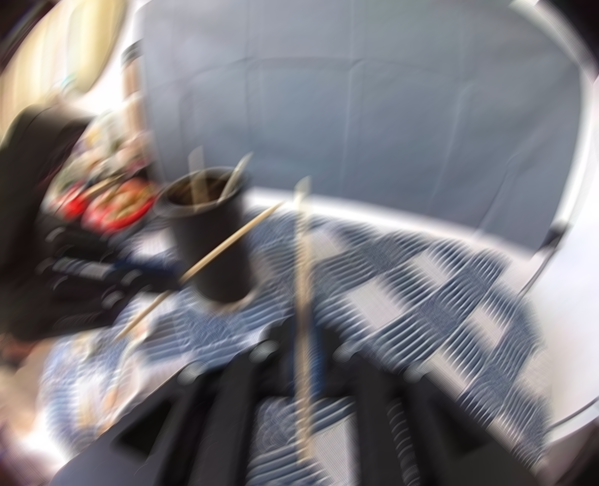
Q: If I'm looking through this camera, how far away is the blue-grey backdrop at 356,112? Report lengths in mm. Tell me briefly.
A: 366 mm from the camera.
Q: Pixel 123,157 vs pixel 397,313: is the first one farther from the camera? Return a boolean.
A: True
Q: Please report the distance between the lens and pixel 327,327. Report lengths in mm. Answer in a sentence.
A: Its depth is about 99 mm.
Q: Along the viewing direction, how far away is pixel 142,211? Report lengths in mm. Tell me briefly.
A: Close to 393 mm.
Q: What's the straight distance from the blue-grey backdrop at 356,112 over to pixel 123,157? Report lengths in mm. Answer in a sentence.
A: I get 668 mm.
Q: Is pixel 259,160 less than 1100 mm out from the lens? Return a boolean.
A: True
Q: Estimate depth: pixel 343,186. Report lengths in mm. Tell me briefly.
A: About 477 mm.
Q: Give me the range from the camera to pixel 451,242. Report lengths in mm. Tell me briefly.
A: Roughly 418 mm from the viewpoint.
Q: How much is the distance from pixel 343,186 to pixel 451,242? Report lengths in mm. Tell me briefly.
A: Estimated: 268 mm.
